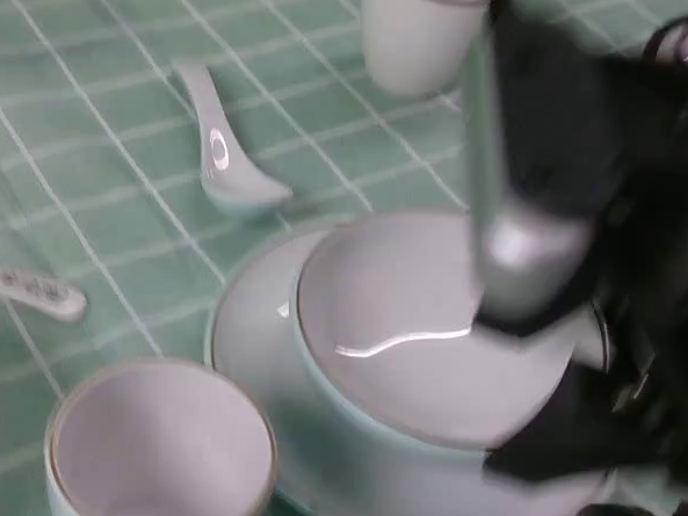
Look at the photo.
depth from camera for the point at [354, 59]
62.2cm
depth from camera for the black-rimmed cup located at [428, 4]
54.1cm
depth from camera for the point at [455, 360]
47.5cm
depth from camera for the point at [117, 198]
50.3cm
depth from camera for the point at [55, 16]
59.0cm
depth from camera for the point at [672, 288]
29.9cm
